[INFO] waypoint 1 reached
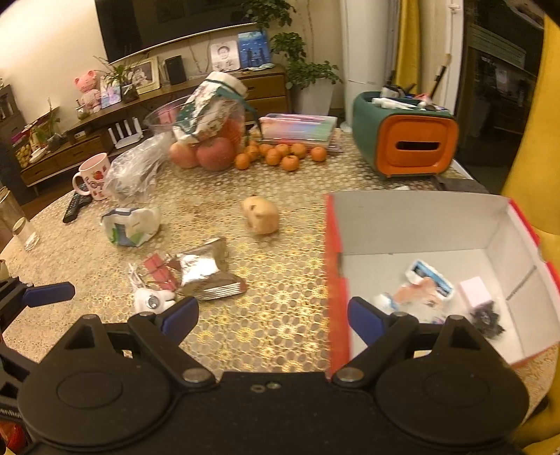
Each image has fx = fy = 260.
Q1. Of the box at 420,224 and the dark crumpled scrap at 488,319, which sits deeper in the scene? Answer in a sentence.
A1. Between the box at 420,224 and the dark crumpled scrap at 488,319, the one lying at greater depth is the box.

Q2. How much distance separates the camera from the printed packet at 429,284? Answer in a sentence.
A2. The range from the camera to the printed packet at 429,284 is 290 mm.

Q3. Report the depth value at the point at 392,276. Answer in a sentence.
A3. Seen from the camera, the point at 392,276 lies at a depth of 327 mm.

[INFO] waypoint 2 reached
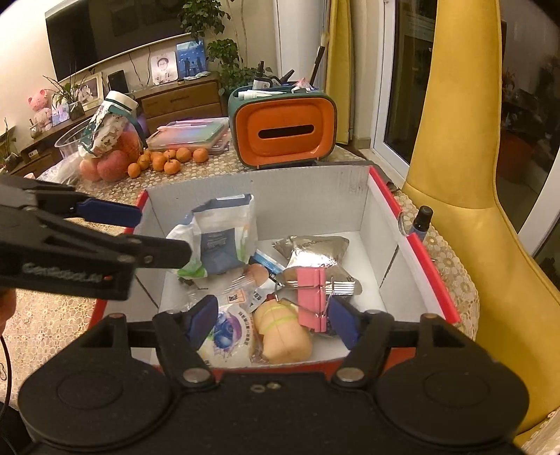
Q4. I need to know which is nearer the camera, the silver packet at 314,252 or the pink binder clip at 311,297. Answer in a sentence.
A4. From the camera's viewpoint, the closer of the silver packet at 314,252 and the pink binder clip at 311,297 is the pink binder clip.

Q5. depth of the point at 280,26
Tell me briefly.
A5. The depth of the point at 280,26 is 1220 mm.

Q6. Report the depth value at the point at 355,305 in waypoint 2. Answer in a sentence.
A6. Seen from the camera, the point at 355,305 in waypoint 2 lies at a depth of 286 mm.

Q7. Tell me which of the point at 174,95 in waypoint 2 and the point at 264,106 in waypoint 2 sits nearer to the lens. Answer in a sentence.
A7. Comparing how far the point at 174,95 in waypoint 2 and the point at 264,106 in waypoint 2 are from the camera, the nearer is the point at 264,106 in waypoint 2.

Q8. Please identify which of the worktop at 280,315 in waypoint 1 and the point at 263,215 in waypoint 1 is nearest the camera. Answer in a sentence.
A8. Of the worktop at 280,315 in waypoint 1 and the point at 263,215 in waypoint 1, the lower depth value goes to the worktop at 280,315 in waypoint 1.

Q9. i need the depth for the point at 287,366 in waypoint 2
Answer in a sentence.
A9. The depth of the point at 287,366 in waypoint 2 is 143 mm.

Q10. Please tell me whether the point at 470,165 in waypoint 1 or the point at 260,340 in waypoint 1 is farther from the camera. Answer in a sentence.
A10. From the camera's viewpoint, the farther of the point at 470,165 in waypoint 1 and the point at 260,340 in waypoint 1 is the point at 470,165 in waypoint 1.

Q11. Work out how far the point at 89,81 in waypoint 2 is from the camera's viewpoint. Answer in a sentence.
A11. Looking through the camera, the point at 89,81 in waypoint 2 is about 1352 mm away.

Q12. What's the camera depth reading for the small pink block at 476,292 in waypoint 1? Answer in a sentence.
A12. The small pink block at 476,292 in waypoint 1 lies at roughly 273 mm from the camera.

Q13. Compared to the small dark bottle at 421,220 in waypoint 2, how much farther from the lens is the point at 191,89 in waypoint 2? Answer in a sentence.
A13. Subtracting the depth of the small dark bottle at 421,220 in waypoint 2 from that of the point at 191,89 in waypoint 2 gives 1085 mm.

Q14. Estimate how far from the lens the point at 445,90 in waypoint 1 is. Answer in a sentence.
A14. The range from the camera to the point at 445,90 in waypoint 1 is 1093 mm.

